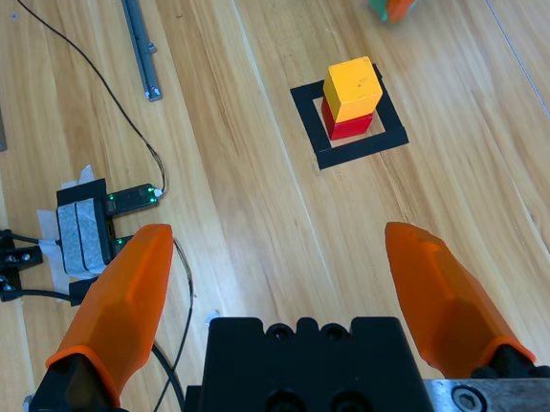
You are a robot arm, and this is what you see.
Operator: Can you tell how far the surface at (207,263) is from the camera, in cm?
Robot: 38.7 centimeters from the camera.
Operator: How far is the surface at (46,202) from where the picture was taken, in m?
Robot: I'd say 0.405 meters.
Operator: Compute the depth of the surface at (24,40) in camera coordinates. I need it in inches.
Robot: 17.8 inches, roughly.
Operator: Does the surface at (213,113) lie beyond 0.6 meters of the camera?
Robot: No
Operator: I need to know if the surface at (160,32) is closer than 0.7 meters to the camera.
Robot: Yes
